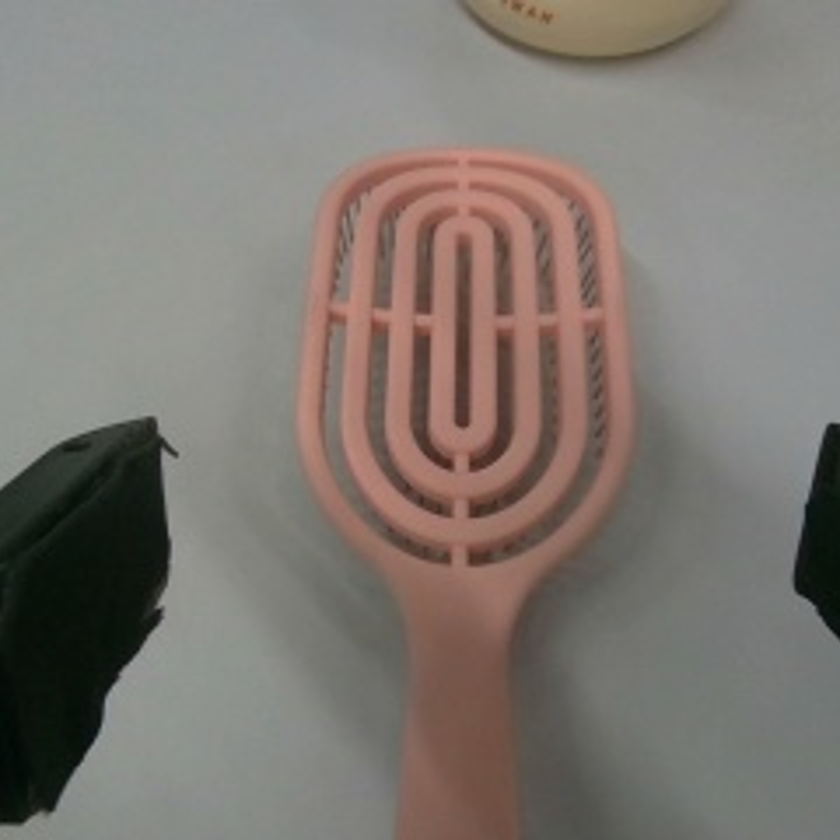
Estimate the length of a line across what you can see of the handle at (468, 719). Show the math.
Actual size: about 2.0 cm
Opposite edges: (407, 719), (509, 719)
Apparent size = 509 - 407 = 102 px
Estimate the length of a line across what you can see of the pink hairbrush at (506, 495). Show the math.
Actual size: about 6.0 cm
Opposite edges: (320, 495), (614, 495)
Apparent size = 614 - 320 = 294 px
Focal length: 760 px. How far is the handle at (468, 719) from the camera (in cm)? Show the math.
Depth = focal length * actual size / apparent size = 760 * 2.0 / 102 = 14.9 cm
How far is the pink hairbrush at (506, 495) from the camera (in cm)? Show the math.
Depth = focal length * actual size / apparent size = 760 * 6.0 / 294 = 15.5 cm
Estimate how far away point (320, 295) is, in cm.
17.0
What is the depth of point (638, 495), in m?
0.19
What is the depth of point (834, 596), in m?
0.08
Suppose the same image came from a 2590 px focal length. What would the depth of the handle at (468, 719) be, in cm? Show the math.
Depth = focal length * actual size / apparent size = 2590 * 2.0 / 102 = 50.8 cm
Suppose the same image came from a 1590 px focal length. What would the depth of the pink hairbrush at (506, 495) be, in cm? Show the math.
Depth = focal length * actual size / apparent size = 1590 * 6.0 / 294 = 32.4 cm
